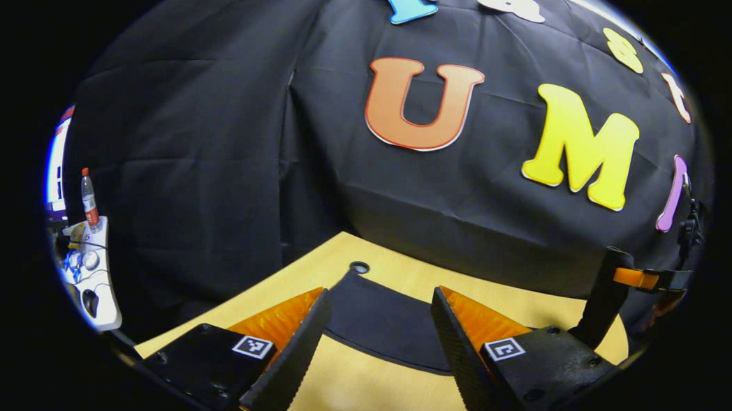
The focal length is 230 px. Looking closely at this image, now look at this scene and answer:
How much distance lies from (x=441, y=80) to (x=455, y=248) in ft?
1.66

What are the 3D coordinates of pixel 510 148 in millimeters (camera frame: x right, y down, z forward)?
(326, -148, 418)

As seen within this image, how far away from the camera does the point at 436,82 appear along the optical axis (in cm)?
46.9

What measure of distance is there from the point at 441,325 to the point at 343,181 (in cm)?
56.3

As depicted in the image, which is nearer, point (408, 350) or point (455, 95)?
point (408, 350)

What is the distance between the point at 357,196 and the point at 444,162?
26.2 cm

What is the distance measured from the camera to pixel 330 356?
282 mm

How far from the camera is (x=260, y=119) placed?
59.3cm

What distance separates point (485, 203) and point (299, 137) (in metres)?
0.59

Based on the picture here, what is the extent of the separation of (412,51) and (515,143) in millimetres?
396

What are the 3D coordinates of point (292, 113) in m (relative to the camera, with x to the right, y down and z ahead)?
(-0.246, -0.336, 0.642)

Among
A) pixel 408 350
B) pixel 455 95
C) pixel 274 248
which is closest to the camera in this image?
pixel 408 350

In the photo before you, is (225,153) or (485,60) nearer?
(485,60)

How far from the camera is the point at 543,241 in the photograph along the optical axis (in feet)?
1.37

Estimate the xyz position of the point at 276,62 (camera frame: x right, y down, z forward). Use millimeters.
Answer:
(-303, -514, 534)

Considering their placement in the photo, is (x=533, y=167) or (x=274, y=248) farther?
(x=274, y=248)

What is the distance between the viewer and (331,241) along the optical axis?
64.9 cm

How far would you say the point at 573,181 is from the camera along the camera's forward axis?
0.35 meters

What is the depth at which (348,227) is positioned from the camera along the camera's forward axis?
0.73m

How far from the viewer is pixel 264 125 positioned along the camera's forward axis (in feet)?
2.00

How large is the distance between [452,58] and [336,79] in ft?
1.12

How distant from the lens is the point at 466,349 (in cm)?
7.0

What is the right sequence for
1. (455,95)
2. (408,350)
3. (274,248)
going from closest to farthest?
1. (408,350)
2. (455,95)
3. (274,248)
